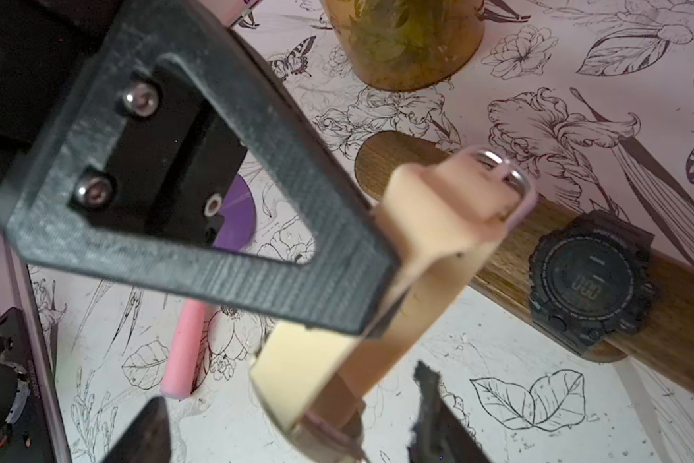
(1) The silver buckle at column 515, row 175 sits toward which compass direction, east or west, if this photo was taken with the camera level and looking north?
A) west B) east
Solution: B
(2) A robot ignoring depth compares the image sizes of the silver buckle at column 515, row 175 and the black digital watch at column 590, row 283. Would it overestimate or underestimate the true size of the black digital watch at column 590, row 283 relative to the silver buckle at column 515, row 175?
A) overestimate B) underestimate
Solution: B
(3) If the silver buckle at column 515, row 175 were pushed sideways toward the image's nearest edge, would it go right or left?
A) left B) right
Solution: B
